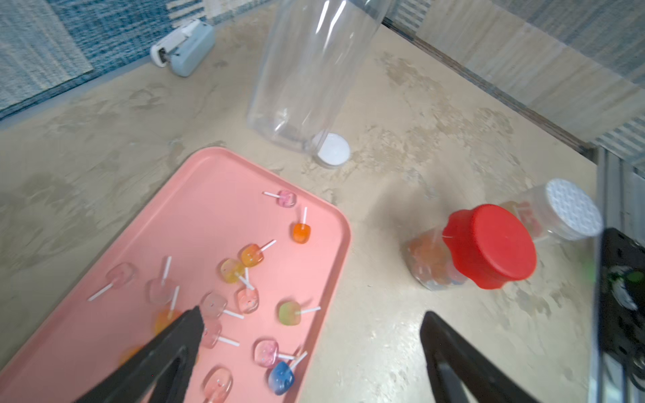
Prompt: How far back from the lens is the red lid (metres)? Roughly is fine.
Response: 0.19 metres.

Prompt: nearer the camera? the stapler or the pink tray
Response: The pink tray.

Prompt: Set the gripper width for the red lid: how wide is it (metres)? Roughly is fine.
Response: 0.07 metres.

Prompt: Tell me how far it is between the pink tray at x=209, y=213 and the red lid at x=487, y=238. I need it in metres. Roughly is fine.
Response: 0.27 metres.

